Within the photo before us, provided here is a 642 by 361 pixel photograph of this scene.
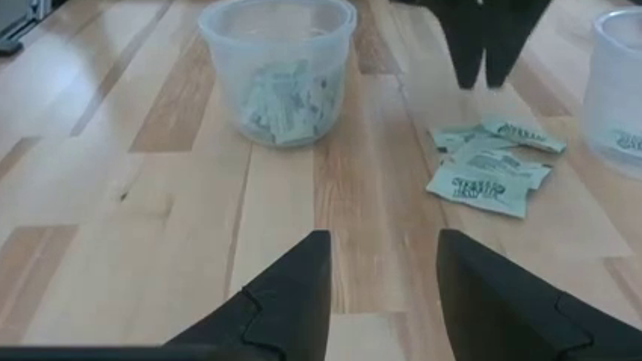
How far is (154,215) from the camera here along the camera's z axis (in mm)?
303

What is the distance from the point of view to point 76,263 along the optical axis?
0.895 feet

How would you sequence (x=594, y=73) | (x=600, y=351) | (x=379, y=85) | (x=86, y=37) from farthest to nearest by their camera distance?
(x=86, y=37) → (x=379, y=85) → (x=594, y=73) → (x=600, y=351)

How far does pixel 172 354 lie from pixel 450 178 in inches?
11.73

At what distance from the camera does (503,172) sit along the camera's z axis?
320mm

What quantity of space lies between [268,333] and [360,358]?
6.79 inches

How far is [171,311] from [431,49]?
0.36m

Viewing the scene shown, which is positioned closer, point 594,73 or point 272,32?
point 594,73

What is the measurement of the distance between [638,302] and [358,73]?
0.29 m

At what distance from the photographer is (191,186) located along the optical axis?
324 millimetres

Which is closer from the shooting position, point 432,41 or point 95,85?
point 95,85

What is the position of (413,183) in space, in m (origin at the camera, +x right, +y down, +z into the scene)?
(0.061, 0.002, 0.320)

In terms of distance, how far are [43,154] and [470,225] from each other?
30.1cm

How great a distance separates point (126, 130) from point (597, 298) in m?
0.34

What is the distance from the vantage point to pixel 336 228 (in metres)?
0.29

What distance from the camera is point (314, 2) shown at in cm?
35.6

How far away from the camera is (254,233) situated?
28.7cm

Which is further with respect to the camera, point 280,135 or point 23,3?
point 23,3

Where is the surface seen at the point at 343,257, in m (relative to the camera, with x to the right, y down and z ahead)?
(0.013, 0.042, 0.270)

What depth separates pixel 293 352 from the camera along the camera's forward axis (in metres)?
0.06

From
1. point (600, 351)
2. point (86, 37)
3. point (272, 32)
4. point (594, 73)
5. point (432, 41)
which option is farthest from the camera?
point (86, 37)

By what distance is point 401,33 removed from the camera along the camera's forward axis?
20.63 inches

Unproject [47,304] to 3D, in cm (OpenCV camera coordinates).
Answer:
(-13.7, 6.2, 25.2)
